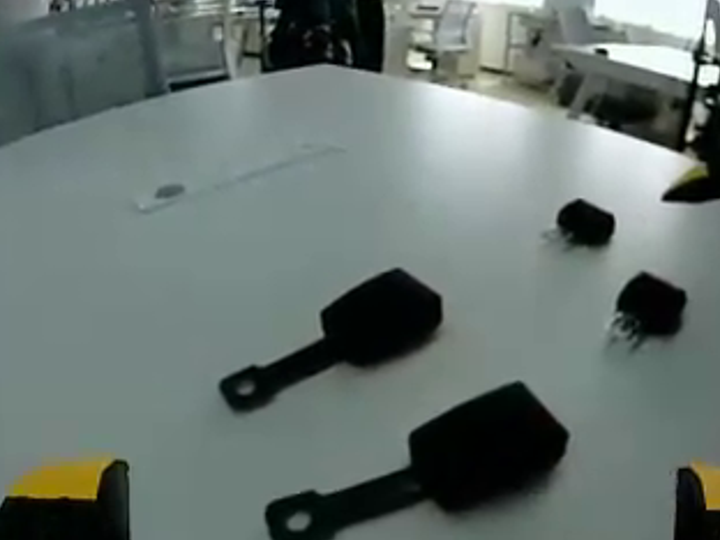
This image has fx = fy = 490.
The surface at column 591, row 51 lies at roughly 1784 mm from the camera.
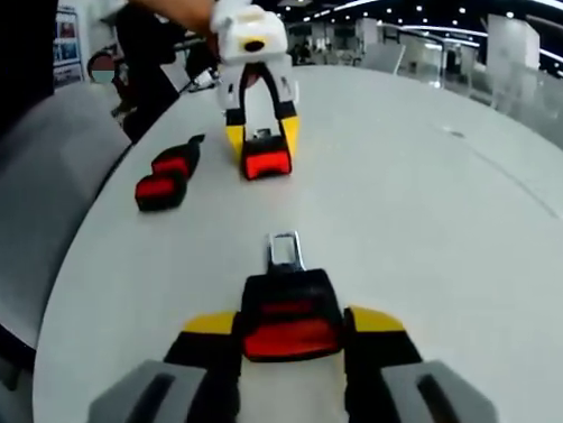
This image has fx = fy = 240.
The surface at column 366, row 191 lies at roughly 218 mm from the camera.
